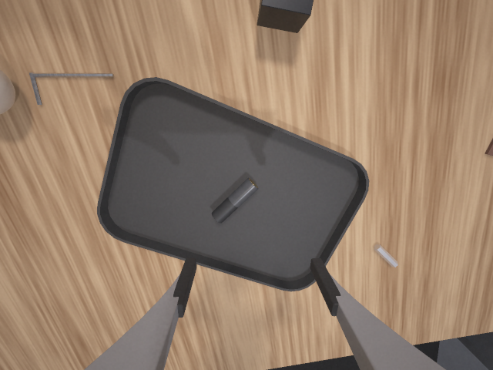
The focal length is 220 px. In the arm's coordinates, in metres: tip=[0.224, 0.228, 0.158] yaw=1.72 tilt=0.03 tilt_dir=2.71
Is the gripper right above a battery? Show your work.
Battery: at (234, 200)
Where the gripper would land: (246, 204)
Gap right in the image ≈ -0.012 m
Gap up in the image ≈ 0.010 m
Image right, in the arm's axes = (cos(yaw), sin(yaw)) = (cos(1.72), sin(1.72)) = (-0.149, 0.989)
Image up, in the arm's axes = (-sin(yaw), cos(yaw)) = (-0.989, -0.149)
Move = gap right × image right + gap up × image up = -0.012 × (-0.149, 0.989) + 0.010 × (-0.989, -0.149) = (-0.008, -0.013) m
New position = tip + move = (0.224, 0.228) + (-0.008, -0.013) = (0.216, 0.215) m
Distance to move = √((-0.008)² + (-0.013)²) = 0.015 m
Lined up (within 0.02 m)? 0.015 < 0.02, so yes
